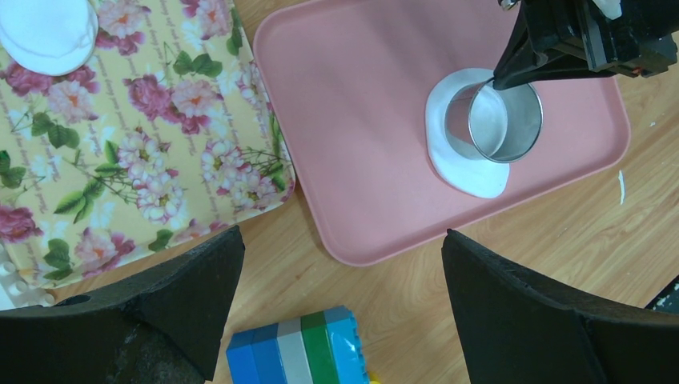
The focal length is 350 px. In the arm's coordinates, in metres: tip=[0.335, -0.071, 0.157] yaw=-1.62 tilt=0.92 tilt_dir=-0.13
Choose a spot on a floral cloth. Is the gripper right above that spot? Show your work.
Floral cloth: at (144, 144)
Where the gripper would land: (325, 219)
Offset right in the image: about -0.145 m
Offset up in the image: about 0.059 m
Image right, in the arm's axes = (cos(yaw), sin(yaw)) = (cos(-1.62), sin(-1.62)) = (-0.049, -0.999)
Image up, in the arm's axes = (-sin(yaw), cos(yaw)) = (0.999, -0.049)
Move = offset right * image right + offset up * image up = -0.145 * (-0.049, -0.999) + 0.059 * (0.999, -0.049) = (0.066, 0.142) m
Target = tip + move = (0.335, -0.071) + (0.066, 0.142) = (0.401, 0.071) m
Length of the move = sqrt(0.066^2 + 0.142^2) = 0.157 m
Lined up (within 0.02 m)? 0.157 >= 0.02, so no
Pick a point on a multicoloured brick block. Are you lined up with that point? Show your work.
Multicoloured brick block: at (300, 352)
Where the gripper would land: (325, 219)
Offset right in the image: about -0.020 m
Offset up in the image: about -0.100 m
Image right, in the arm's axes = (cos(yaw), sin(yaw)) = (cos(-1.62), sin(-1.62)) = (-0.049, -0.999)
Image up, in the arm's axes = (-sin(yaw), cos(yaw)) = (0.999, -0.049)
Move = offset right * image right + offset up * image up = -0.020 * (-0.049, -0.999) + (-0.100) * (0.999, -0.049) = (-0.099, 0.025) m
Target = tip + move = (0.335, -0.071) + (-0.099, 0.025) = (0.236, -0.046) m
Length of the move = sqrt((-0.099)^2 + 0.025^2) = 0.102 m
Lined up (within 0.02 m)? 0.102 >= 0.02, so no
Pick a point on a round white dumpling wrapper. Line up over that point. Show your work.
Round white dumpling wrapper: at (44, 34)
Where the gripper would land: (325, 219)
Offset right in the image: about -0.210 m
Offset up in the image: about 0.136 m
Image right, in the arm's axes = (cos(yaw), sin(yaw)) = (cos(-1.62), sin(-1.62)) = (-0.049, -0.999)
Image up, in the arm's axes = (-sin(yaw), cos(yaw)) = (0.999, -0.049)
Move = offset right * image right + offset up * image up = -0.210 * (-0.049, -0.999) + 0.136 * (0.999, -0.049) = (0.146, 0.203) m
Target = tip + move = (0.335, -0.071) + (0.146, 0.203) = (0.481, 0.132) m
Length of the move = sqrt(0.146^2 + 0.203^2) = 0.250 m
Lined up already (within 0.02 m)? 0.250 >= 0.02, so no
